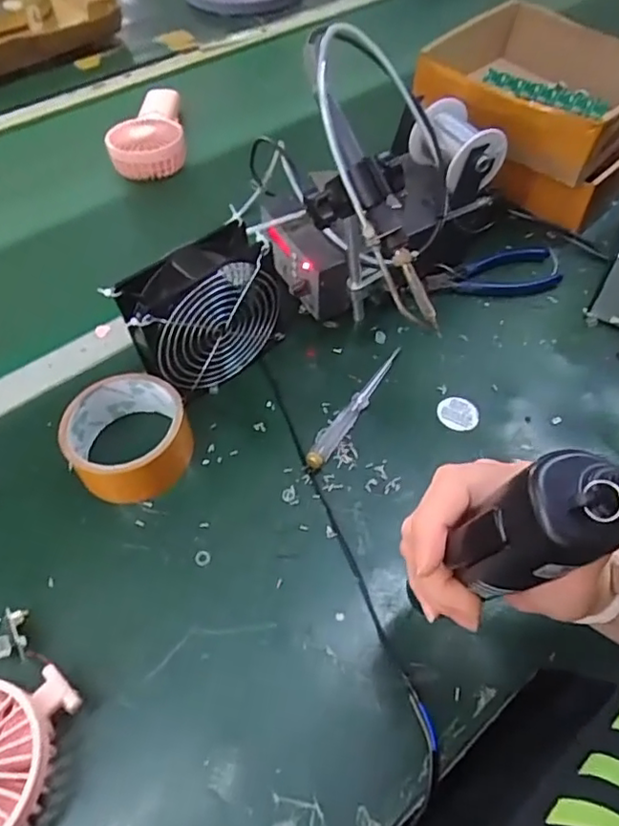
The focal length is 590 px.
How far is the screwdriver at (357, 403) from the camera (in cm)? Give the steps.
Edge pixels: (397, 347), (309, 470)
True span parallel to the image plane ≈ 12.6 cm
Apparent span = √((397 − 309)² + (470 − 347)²) = 151 px
Depth = focal length × true span / apparent span = 590 × 12.6 / 151 = 49.2 cm
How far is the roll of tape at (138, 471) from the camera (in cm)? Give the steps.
Edge pixels: (57, 438), (193, 438)
True span parallel to the image plane ≈ 10.4 cm
Apparent span = 193 − 57 = 136 px
Depth = focal length × true span / apparent span = 590 × 10.4 / 136 = 45.1 cm
